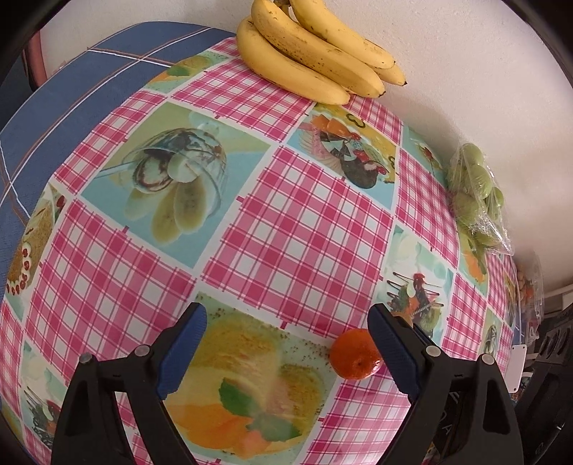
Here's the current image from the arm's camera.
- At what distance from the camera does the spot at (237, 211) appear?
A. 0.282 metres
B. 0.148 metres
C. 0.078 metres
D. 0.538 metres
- B
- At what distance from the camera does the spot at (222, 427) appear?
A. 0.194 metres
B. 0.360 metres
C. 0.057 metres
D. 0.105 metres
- D
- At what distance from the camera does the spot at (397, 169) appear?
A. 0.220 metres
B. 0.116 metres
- A
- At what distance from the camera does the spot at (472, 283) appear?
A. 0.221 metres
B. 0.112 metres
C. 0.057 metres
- A
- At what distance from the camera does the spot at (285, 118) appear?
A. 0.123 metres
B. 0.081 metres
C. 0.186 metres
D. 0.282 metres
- C
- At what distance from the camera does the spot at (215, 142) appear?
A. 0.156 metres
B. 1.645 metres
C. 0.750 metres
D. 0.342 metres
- A
